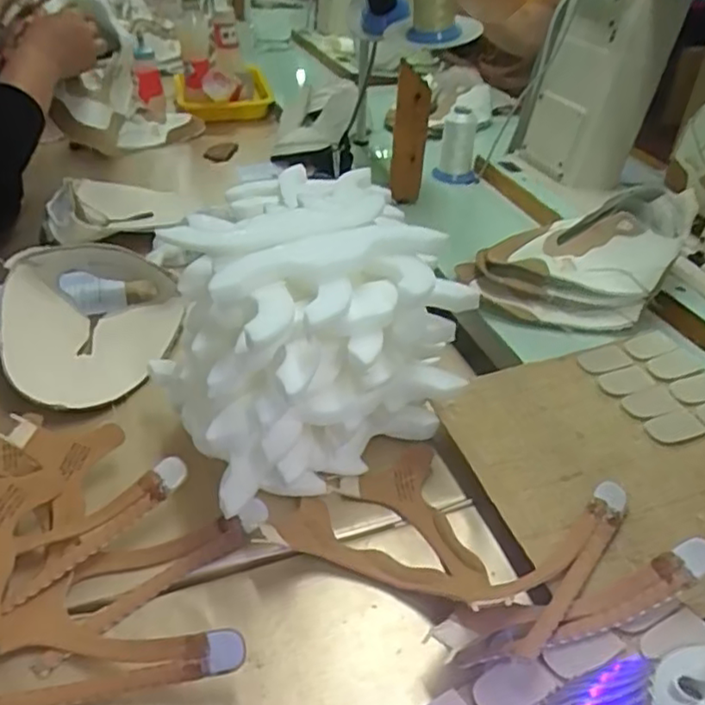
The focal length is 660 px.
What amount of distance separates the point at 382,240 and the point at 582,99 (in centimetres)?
55.2

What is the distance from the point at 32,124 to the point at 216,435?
1.742 feet

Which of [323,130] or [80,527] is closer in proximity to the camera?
[80,527]

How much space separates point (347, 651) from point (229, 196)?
552 millimetres

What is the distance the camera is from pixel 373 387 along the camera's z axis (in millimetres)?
518

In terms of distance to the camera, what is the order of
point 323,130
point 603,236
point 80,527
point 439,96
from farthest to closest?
1. point 439,96
2. point 323,130
3. point 603,236
4. point 80,527

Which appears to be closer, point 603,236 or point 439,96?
point 603,236

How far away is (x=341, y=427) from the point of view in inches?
20.84

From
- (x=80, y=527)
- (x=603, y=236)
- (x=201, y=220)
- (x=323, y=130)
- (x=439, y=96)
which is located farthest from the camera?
(x=439, y=96)

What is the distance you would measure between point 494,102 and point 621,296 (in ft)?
2.062

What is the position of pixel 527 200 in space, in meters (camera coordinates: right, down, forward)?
(0.254, -0.222, 0.956)

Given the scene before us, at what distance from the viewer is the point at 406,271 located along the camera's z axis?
53.7 cm

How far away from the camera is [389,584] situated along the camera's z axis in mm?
483

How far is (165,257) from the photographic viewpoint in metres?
0.805

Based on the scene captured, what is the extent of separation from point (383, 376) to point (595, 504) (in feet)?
0.624

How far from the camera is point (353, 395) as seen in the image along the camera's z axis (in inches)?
20.49

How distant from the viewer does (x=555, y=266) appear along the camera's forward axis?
2.429 feet

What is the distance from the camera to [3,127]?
0.811 m

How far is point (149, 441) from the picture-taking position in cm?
61.2

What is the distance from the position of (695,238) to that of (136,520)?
2.346ft

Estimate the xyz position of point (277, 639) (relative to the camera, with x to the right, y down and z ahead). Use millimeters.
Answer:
(-52, 199, 454)

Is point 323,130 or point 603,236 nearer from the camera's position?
point 603,236

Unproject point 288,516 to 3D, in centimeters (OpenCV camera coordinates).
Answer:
(-5.2, 13.3, 53.3)
